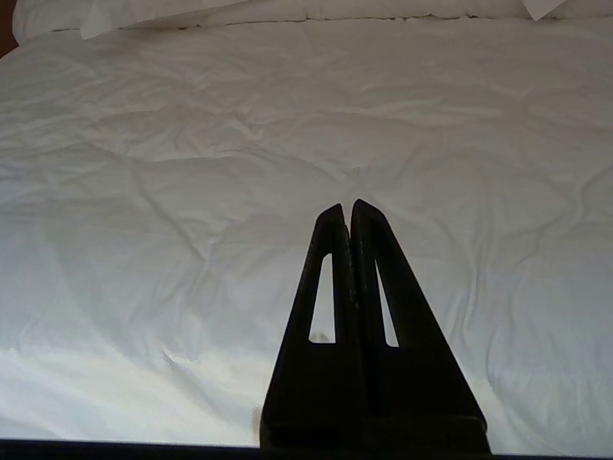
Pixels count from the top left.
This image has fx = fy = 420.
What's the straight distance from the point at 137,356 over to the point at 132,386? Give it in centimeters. roughly 3.1 cm
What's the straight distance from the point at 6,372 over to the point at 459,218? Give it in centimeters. roughly 53.0 cm
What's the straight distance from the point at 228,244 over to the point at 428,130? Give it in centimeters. roughly 37.8 cm
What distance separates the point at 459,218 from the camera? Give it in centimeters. roughly 49.6 cm
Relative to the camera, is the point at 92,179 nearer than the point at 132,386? no
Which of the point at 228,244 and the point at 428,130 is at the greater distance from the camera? the point at 428,130
